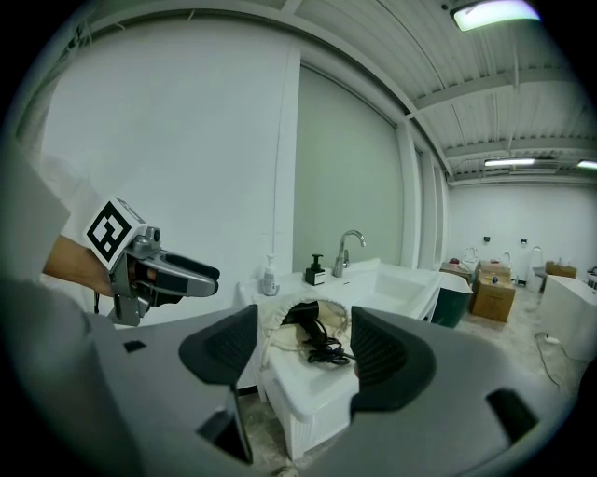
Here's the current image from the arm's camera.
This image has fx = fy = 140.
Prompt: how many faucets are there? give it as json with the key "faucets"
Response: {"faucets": 1}

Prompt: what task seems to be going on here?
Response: someone seems to be using hand-held grippers to handle a cloth bag with a black corded item by a sink.

Prompt: Estimate how far from the lens the black hair dryer seen at (303,317) is. Use a full sentence.
Response: Seen from the camera, the black hair dryer seen at (303,317) lies at a depth of 0.356 m.

Prompt: Let me know whether the bag seen at (280,338) is farther from the camera than 0.6 m. (Y/N)
Response: N

Prompt: Give me the range from the camera to the surface at (236,238). Use a full sentence.
Response: The estimated depth of the surface at (236,238) from the camera is 0.553 m.

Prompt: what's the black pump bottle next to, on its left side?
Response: a clear or whitish pump bottle

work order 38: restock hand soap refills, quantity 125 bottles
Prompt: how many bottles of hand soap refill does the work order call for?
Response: it calls for 125 bottles.

Prompt: what depth is the surface at (328,286) at
Use a full sentence.
Response: As far as I can tell, the surface at (328,286) is 0.649 m from the camera.

